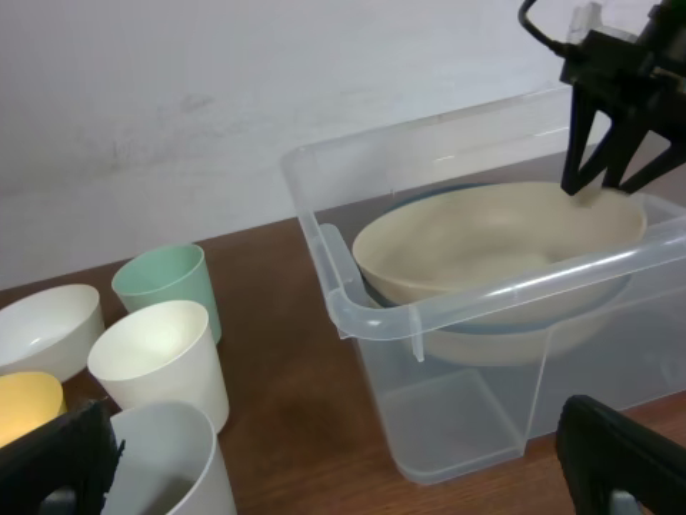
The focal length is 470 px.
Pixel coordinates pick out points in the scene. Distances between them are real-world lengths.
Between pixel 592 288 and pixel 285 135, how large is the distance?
17.45 inches

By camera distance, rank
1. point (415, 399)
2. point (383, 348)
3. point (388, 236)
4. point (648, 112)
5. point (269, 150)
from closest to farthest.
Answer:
1. point (383, 348)
2. point (415, 399)
3. point (648, 112)
4. point (388, 236)
5. point (269, 150)

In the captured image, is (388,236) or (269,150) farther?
(269,150)

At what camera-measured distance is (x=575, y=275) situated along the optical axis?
19.1cm

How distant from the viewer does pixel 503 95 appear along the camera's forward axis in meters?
0.614

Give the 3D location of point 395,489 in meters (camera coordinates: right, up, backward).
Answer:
(0.030, -0.134, -0.266)

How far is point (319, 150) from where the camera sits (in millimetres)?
409

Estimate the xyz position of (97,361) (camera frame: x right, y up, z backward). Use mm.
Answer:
(-150, -64, -283)

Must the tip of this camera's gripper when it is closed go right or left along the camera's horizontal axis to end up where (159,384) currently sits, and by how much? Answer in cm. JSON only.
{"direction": "left", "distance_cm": 10.3}

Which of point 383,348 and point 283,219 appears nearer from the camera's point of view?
point 383,348

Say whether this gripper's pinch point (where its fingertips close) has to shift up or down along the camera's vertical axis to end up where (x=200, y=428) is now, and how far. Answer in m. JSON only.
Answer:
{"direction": "down", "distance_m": 0.049}

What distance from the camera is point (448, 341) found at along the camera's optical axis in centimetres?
20.2

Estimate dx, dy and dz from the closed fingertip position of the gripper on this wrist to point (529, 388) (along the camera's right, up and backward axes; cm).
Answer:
(9.8, -3.4, -14.5)

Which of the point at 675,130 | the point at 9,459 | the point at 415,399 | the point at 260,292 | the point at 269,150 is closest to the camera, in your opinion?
the point at 9,459

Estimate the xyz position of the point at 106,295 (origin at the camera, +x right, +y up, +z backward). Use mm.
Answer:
(-267, -43, -522)

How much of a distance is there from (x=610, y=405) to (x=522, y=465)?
0.065 metres

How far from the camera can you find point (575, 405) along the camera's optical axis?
90 mm

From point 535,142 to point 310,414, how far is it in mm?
328

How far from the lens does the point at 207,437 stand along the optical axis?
0.220 meters

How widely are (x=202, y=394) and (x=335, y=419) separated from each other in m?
0.091

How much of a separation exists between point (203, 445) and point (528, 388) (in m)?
0.167

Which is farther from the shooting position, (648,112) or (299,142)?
(299,142)

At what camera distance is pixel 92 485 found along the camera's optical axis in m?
0.087

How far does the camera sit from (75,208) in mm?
557

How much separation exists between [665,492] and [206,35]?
563 millimetres

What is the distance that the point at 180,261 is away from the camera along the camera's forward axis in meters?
0.405

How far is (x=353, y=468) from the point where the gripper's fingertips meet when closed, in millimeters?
210
